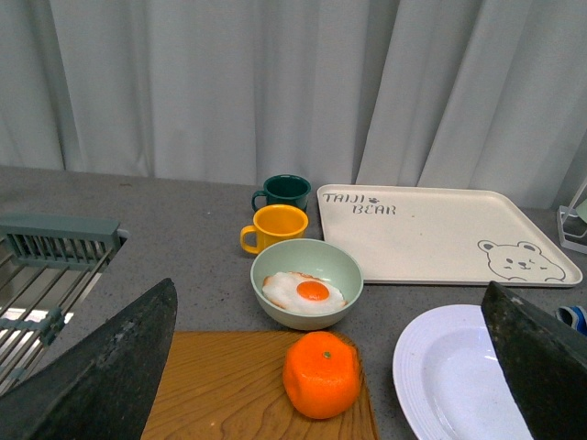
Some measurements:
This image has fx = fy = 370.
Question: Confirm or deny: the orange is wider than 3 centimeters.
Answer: Yes.

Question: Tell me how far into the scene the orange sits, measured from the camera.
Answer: 31.5 centimeters.

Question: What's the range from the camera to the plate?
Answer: 39.0 centimeters.

